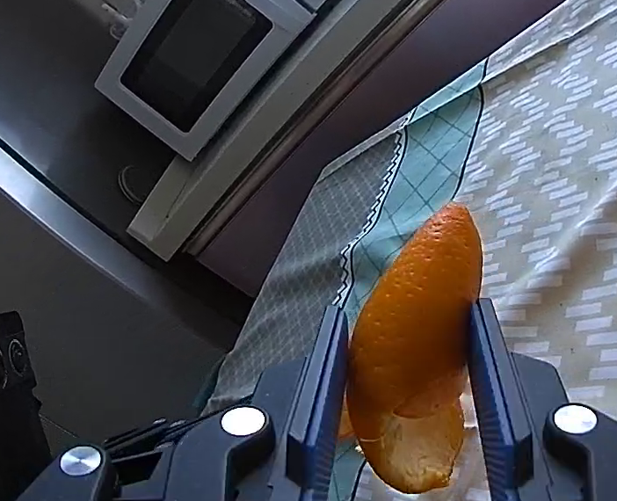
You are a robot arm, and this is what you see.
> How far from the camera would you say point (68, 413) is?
1034 mm.
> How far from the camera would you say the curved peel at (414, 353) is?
118 mm.
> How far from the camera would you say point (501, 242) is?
256 mm.
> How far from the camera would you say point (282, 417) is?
92 mm.
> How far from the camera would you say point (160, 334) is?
858 mm.
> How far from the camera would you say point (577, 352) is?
178 mm.
